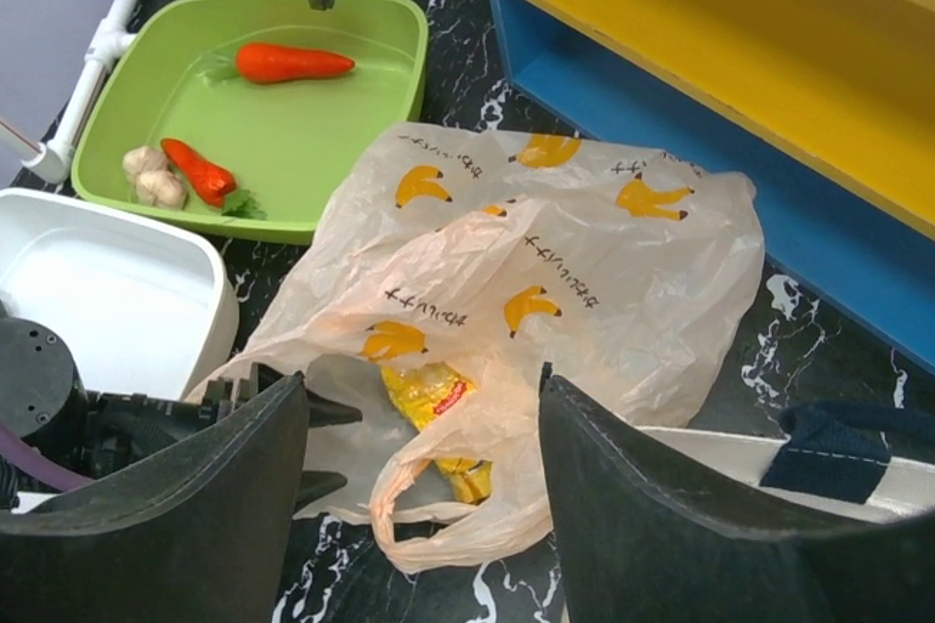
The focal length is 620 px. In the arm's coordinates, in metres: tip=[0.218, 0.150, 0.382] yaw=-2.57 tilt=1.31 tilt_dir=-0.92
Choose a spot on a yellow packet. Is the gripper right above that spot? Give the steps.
Yellow packet: pixel (434, 394)
Spot straight below the gripper: (524, 508)
Error right in the picture: about -0.073 m
Error up in the picture: about 0.099 m
Picture right, in the arm's axes = (cos(yaw), sin(yaw)) = (cos(-2.57), sin(-2.57)) = (-0.841, -0.541)
Picture up, in the arm's axes = (-sin(yaw), cos(yaw)) = (0.541, -0.841)
Move = error right * picture right + error up * picture up = -0.073 * (-0.841, -0.541) + 0.099 * (0.541, -0.841) = (0.115, -0.044) m
Target = tip + move = (0.218, 0.150) + (0.115, -0.044) = (0.333, 0.106) m
Length of the move = sqrt(0.115^2 + (-0.044)^2) = 0.123 m
Lined up (within 0.02 m)? 0.123 >= 0.02, so no
